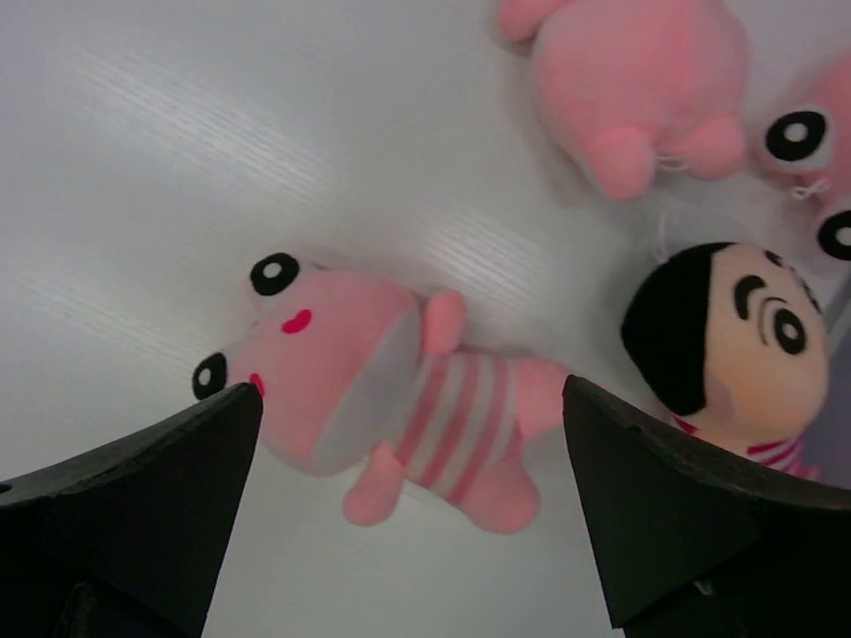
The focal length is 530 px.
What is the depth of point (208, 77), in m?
0.310
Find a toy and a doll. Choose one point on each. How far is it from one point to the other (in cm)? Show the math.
Toy: pixel (362, 372), depth ~ 25.5 cm
Doll: pixel (725, 335), depth ~ 25.7 cm
Gap across the image ~ 17.9 cm
Depth gap = 25.7 - 25.5 = 0.2 cm
Distance = sqrt(gap across the image**2 + depth gap**2) = sqrt(17.9**2 + 0.2**2) = 17.9 cm
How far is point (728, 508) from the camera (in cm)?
6.7
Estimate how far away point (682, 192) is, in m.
0.325
